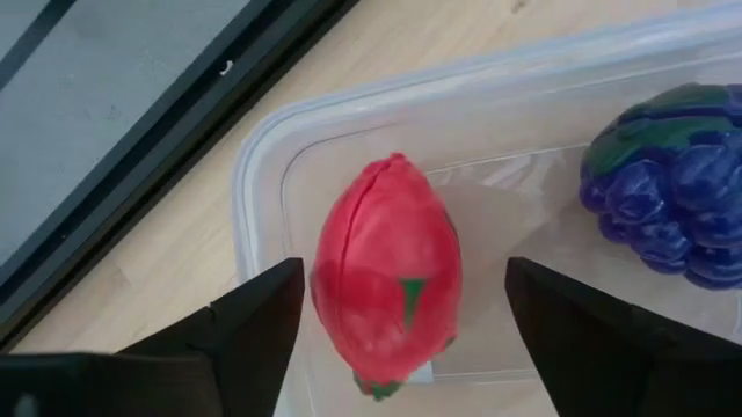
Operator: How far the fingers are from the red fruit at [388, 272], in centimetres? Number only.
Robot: 1.4
